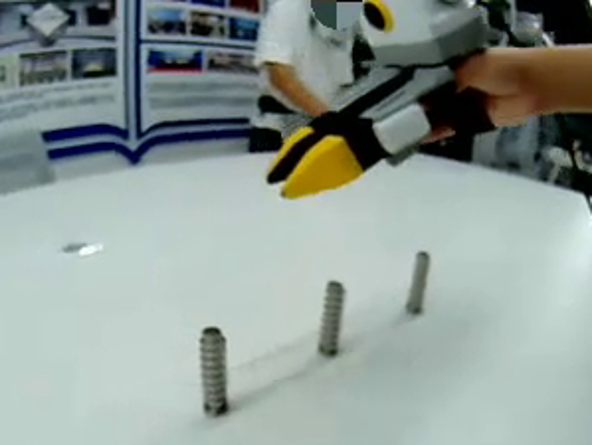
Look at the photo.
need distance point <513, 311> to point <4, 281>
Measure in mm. approx. 565 mm
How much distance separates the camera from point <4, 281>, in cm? approx. 39.4 cm
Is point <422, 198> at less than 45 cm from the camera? no
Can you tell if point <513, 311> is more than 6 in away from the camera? yes
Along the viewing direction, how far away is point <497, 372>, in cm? approx. 28.9 cm
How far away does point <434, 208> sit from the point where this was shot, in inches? approx. 31.7 in
